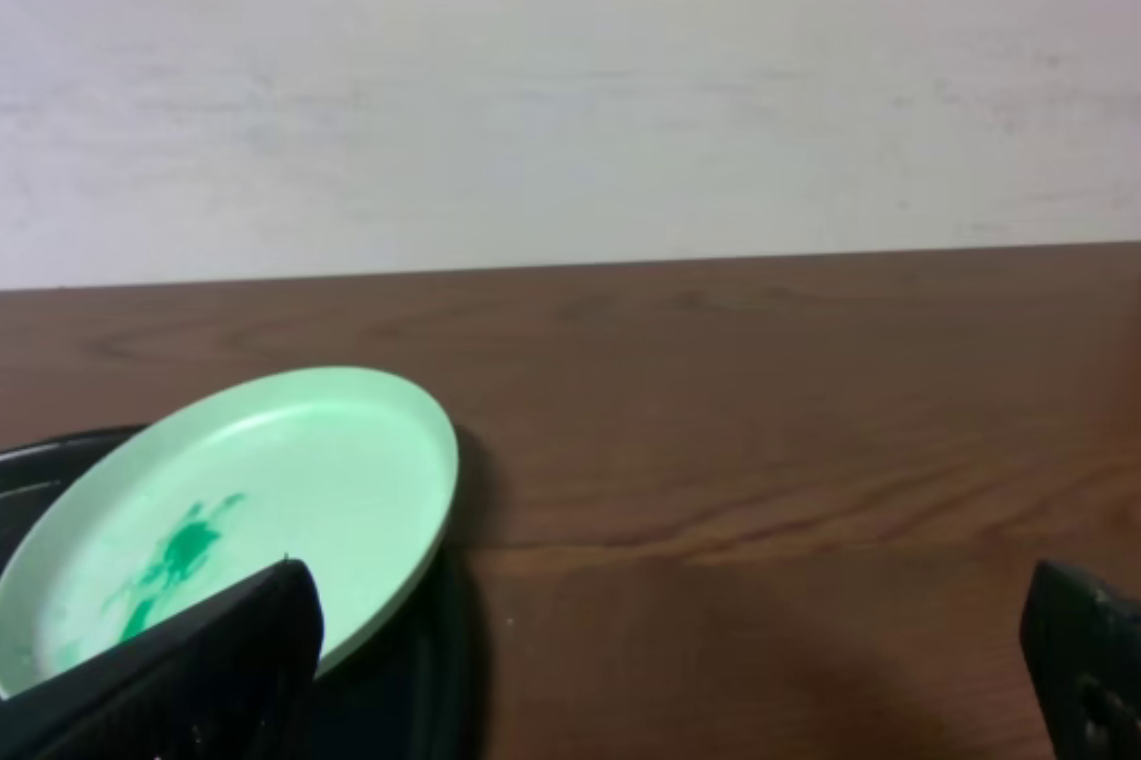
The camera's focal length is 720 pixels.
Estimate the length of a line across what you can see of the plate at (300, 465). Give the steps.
True size ≈ 17.6 cm
Edge pixels: (22, 543), (446, 511)
Size in the image = √((446 − 22)² + (543 − 511)²) = 425 px
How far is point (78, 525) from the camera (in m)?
0.31
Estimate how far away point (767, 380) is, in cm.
45.0
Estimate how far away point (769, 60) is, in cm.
54.5
